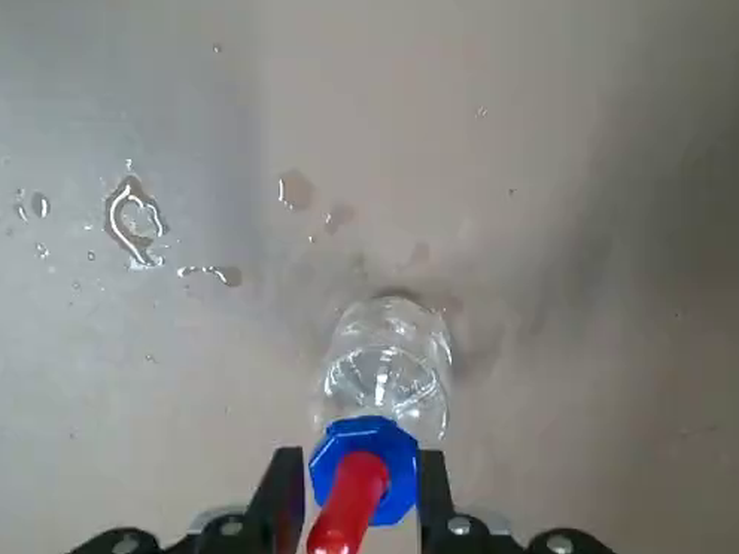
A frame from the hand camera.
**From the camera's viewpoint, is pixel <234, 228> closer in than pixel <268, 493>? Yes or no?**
no

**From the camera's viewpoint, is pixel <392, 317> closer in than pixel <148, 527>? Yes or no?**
yes

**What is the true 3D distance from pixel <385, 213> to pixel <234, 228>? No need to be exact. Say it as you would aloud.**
seven centimetres

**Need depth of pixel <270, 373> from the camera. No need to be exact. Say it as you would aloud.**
twenty-nine centimetres

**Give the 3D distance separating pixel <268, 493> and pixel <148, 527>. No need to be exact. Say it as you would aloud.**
twenty-four centimetres

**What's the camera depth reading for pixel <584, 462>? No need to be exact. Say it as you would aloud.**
twenty-eight centimetres

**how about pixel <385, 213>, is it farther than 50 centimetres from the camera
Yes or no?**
no

